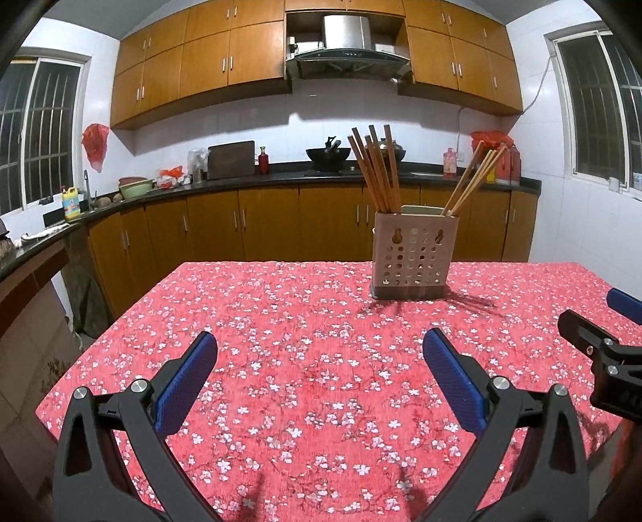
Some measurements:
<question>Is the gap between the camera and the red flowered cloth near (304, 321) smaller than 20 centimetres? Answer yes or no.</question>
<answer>no</answer>
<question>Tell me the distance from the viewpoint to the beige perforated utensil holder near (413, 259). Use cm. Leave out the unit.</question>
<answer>37.2</answer>
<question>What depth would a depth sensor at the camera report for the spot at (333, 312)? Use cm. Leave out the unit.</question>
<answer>37.3</answer>
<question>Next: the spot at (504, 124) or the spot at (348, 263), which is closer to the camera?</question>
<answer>spot at (348, 263)</answer>
